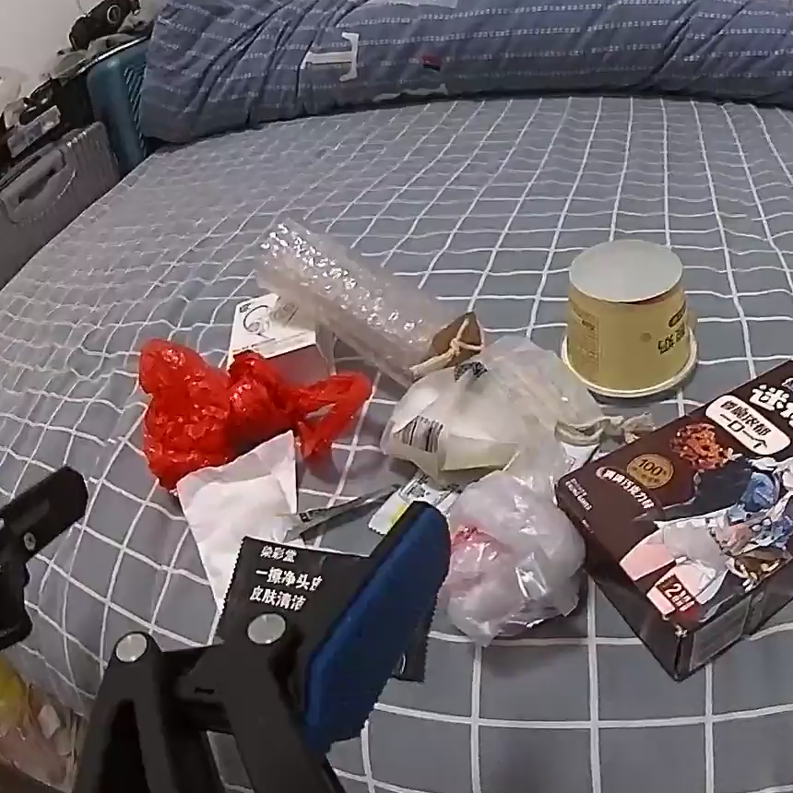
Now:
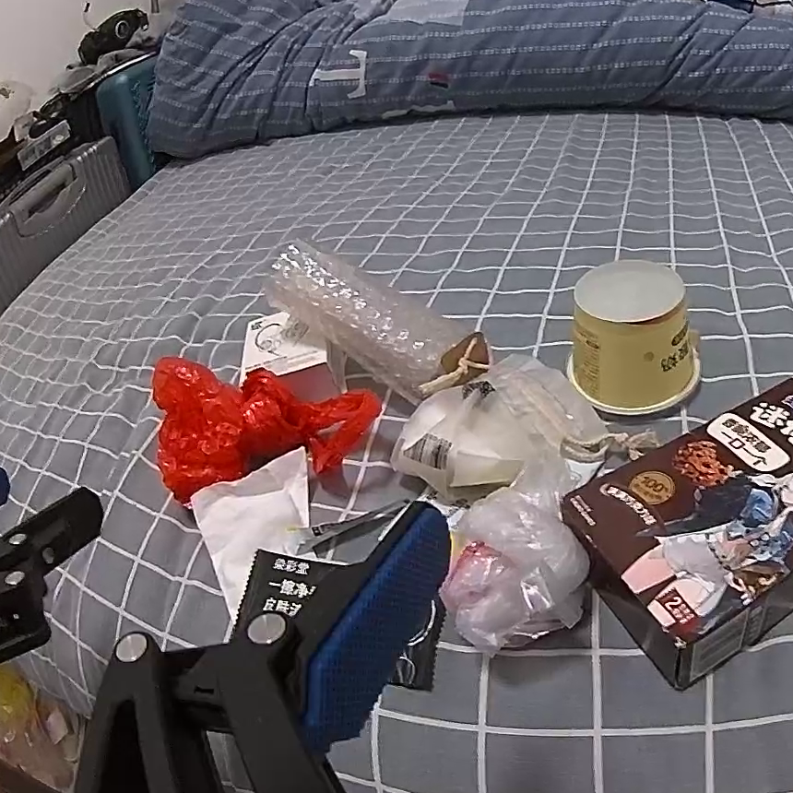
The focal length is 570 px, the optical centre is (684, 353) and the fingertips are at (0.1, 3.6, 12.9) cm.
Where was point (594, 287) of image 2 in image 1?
[590, 266]
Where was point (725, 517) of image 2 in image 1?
[725, 501]
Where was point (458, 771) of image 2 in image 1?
[452, 765]
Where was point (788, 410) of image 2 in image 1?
[788, 393]
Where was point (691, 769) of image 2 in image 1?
[690, 761]
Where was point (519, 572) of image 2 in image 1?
[514, 559]
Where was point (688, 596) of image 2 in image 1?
[688, 582]
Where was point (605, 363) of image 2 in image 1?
[601, 344]
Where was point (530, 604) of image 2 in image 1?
[525, 591]
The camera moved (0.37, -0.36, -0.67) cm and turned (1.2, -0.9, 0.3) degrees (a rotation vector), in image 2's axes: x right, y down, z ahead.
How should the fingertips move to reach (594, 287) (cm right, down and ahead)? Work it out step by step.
In image 1: (590, 266)
Lens distortion: small
With the camera's turn undone = (590, 266) rotated by (-1.2, 0.9, -0.3) degrees = (599, 279)
Disparity in y = 279 - 287 = -8 px, too small to triangulate
Depth by eye ≈ 33.0 cm
Right of the camera = (x - centre x) × depth / focal length = (594 - 684) × 33.0 / 570 = -5.2 cm
Down from the camera = (y - centre y) × depth / focal length = (287 - 353) × 33.0 / 570 = -3.8 cm
From the fingertips = (right, down, depth) - fingertips = (-5.2, -3.8, 33.0) - (0.1, 3.6, 12.9) = (-5.3, -7.4, 20.1) cm
Between the fingers? no
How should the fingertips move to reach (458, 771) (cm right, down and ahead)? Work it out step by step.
In image 1: (452, 765)
Lens distortion: too large to triangulate
Depth by eye ≈ 17.5 cm
Right of the camera ≈ -9.4 cm
Down from the camera ≈ 17.4 cm
From the fingertips = (right, down, depth) - fingertips = (-9.4, 17.4, 17.5) - (0.1, 3.6, 12.9) = (-9.5, 13.8, 4.6) cm
Between the fingers? no
